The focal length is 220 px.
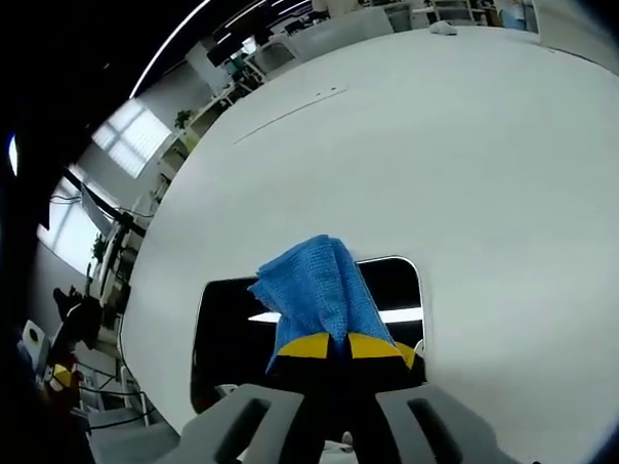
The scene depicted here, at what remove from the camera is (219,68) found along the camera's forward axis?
356.4cm

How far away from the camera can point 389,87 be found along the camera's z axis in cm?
27.4

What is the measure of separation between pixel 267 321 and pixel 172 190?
0.70 metres

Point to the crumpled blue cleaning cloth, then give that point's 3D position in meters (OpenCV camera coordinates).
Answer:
(316, 286), at (0.003, 0.029, 0.114)

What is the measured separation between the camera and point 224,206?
312mm

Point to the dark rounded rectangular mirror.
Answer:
[229,332]

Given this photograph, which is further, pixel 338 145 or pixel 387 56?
pixel 387 56

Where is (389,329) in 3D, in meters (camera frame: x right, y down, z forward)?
(0.048, 0.059, 0.114)

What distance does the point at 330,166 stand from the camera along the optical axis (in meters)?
0.23

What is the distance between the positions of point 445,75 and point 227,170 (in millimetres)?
437

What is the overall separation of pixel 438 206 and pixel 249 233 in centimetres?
19.5

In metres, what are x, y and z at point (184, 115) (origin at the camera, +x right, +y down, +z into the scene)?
(-2.546, -2.332, 3.325)

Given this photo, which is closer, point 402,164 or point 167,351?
point 402,164

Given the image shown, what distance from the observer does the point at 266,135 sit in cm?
38.0

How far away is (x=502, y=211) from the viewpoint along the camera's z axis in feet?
0.36

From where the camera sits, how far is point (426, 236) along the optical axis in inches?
5.36

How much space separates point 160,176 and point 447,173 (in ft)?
18.18

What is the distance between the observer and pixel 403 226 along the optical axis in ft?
0.49

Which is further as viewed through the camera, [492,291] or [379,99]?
[379,99]
